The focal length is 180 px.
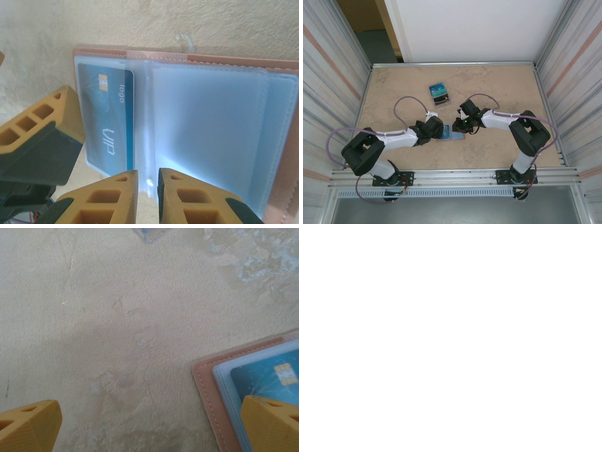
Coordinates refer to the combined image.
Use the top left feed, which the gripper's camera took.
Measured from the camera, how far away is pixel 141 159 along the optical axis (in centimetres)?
12.9

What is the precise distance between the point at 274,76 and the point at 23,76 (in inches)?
10.64

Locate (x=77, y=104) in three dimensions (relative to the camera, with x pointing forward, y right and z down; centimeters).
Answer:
(13.2, -5.1, -0.4)

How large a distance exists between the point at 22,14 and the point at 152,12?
0.168 m

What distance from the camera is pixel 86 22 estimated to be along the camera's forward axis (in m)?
0.134

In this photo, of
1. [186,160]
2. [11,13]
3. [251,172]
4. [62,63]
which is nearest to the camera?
[251,172]

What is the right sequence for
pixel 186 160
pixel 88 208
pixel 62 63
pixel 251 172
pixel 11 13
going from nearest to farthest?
1. pixel 88 208
2. pixel 251 172
3. pixel 186 160
4. pixel 62 63
5. pixel 11 13

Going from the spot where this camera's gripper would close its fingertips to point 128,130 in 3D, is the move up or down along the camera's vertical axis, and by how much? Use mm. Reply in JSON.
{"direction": "up", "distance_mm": 20}

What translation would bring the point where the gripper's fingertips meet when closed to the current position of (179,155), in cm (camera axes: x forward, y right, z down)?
(1.7, 1.8, -0.7)

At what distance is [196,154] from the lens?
0.104m

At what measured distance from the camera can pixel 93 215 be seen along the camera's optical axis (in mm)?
60

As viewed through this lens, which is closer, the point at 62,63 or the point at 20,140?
the point at 20,140

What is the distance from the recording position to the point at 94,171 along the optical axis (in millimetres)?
189

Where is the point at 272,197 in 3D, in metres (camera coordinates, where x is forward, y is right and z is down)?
(0.087, 0.059, 0.041)

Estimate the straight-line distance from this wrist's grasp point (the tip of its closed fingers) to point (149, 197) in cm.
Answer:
6.3

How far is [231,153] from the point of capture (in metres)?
0.092

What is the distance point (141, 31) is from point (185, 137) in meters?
0.067

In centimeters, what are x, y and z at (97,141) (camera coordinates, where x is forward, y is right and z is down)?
(13.8, -3.8, 2.3)

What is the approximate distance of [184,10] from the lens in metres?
0.090

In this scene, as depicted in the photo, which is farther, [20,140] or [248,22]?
[20,140]

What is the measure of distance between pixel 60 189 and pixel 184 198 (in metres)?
0.252

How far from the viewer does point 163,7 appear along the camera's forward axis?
96 mm

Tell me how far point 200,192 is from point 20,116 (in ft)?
0.350

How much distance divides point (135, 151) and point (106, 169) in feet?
0.106

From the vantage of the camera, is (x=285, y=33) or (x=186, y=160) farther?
(x=186, y=160)

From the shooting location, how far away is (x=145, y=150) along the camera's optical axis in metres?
0.125

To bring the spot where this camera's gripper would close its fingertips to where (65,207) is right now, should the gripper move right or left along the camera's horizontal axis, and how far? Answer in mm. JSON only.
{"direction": "left", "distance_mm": 27}
